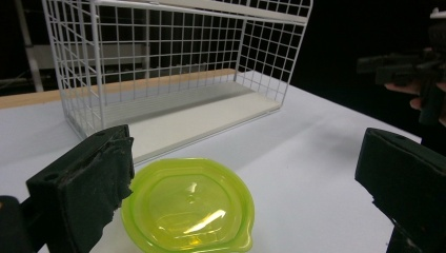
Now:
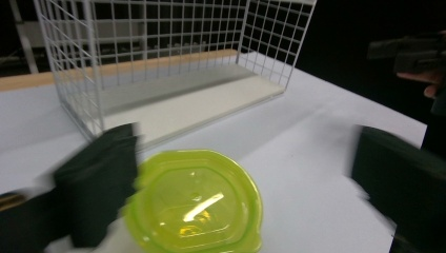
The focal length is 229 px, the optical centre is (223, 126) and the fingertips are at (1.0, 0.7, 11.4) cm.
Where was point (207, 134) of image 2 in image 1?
[205, 146]
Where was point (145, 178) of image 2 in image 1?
[143, 184]
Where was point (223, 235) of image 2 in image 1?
[216, 236]
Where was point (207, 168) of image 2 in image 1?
[203, 175]
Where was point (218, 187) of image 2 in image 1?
[212, 192]
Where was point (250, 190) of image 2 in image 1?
[243, 194]
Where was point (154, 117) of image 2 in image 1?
[154, 130]
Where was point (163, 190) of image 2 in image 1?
[160, 195]
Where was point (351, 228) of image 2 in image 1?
[347, 231]
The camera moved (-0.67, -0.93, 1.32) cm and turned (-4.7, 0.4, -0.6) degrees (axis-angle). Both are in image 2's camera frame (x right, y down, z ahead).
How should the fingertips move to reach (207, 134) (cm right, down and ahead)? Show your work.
In image 1: (205, 146)
Lens distortion: small
Without the rotation = (205, 146) rotated by (4.7, -0.4, 0.6) degrees = (203, 127)
Parallax in y = 127 - 134 = -7 px, too small to triangulate
Depth ≈ 34.5 cm
Right of the camera ≈ -2.3 cm
Down from the camera ≈ 1.1 cm
From the fingertips = (right, down, depth) - fingertips = (-2.3, 1.1, 34.5) - (1.0, 0.7, 11.4) = (-3.3, 0.4, 23.1) cm
Would closing now pinch that exact spot? no
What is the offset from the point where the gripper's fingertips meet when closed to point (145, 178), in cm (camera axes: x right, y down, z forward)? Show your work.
In image 1: (143, 184)
Lens distortion: small
Without the rotation = (143, 184) rotated by (4.7, -0.4, 0.6) degrees = (142, 164)
Parallax in y = 164 - 178 = -14 px
Pixels from centre = 164 - 126 = 38 px
Depth = (focal length · move down - pixels from centre · move ahead) / parallax = (229 · (-0.93) - 38 · 1.32) / (-14) = (-212.97 - 50.16) / (-14) = -263.13 / (-14) = 18.8 cm
Right of the camera = (x - centre x) · depth / focal length = (145 - 223) · 18.8 / 229 = -6.4 cm
Down from the camera = (y - centre y) · depth / focal length = (178 - 126) · 18.8 / 229 = 4.3 cm
From the fingertips = (right, down, depth) - fingertips = (-6.4, 4.3, 18.8) - (1.0, 0.7, 11.4) = (-7.4, 3.6, 7.4) cm
Would closing now pinch that exact spot? no
